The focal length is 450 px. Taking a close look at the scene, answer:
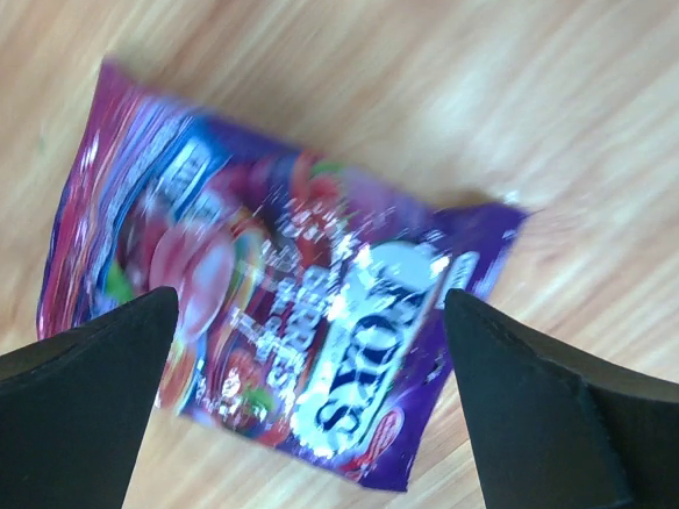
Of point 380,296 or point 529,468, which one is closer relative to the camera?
point 529,468

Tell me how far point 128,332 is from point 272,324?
65 millimetres

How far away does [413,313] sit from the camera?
166 millimetres

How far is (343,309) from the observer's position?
0.552 feet

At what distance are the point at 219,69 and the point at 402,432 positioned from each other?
0.168 m

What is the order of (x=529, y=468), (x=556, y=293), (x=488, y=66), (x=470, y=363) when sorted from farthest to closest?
(x=556, y=293), (x=488, y=66), (x=470, y=363), (x=529, y=468)

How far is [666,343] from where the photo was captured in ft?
0.607

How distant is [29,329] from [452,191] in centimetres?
20.4

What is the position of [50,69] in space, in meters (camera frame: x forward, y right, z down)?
(0.175, -0.116, -0.075)

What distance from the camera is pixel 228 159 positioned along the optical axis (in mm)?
154

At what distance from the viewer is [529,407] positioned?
91 millimetres

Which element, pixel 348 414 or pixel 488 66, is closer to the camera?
pixel 488 66

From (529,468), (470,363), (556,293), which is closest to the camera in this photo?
(529,468)

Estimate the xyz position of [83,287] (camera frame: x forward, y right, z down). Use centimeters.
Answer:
(18.7, -10.8, 1.4)

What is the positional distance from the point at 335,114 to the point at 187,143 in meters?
0.056

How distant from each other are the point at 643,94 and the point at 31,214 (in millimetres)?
249

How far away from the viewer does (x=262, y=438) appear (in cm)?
19.1

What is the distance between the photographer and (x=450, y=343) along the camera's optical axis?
0.485ft

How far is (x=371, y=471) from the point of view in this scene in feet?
0.658

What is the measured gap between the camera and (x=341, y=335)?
172 mm

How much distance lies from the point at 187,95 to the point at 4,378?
5.10 inches

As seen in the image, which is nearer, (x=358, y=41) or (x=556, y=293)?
(x=358, y=41)

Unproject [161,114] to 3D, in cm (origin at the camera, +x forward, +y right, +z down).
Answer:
(15.4, -6.2, -4.9)
